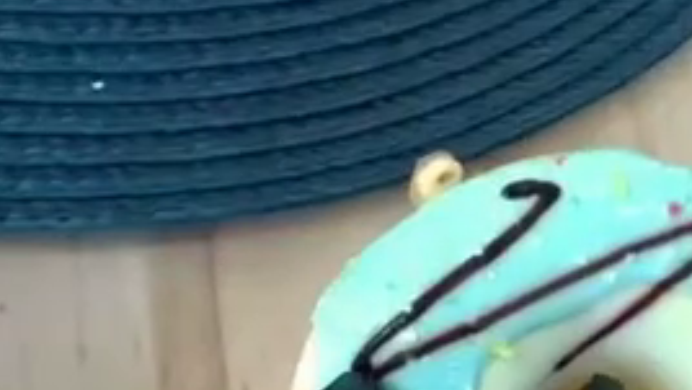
Input: If you stretched a string from the surface at [688, 40] straight to the surface at [282, 1], how long would it be (inches)?
Output: 3.1 inches
Input: What is the distance between the camera and the surface at [373, 148] (inches)?
Output: 5.5 inches
Input: What is the direct line distance between the surface at [189, 148] and the surface at [373, 148] (inches)?
Output: 1.2 inches
Input: Which one is more in the foreground, the surface at [189, 148] or the surface at [688, 40]?
Output: the surface at [189, 148]
Input: Give the depth of the surface at [631, 285] relative to the camera. Report lengths in inches.
Output: 4.2 inches
Input: Would the surface at [11, 331] be more than 2.5 inches from the camera in this shot?
Output: yep
Input: What's the distance to the surface at [282, 1] from the camera position (inches)?
Output: 5.7 inches
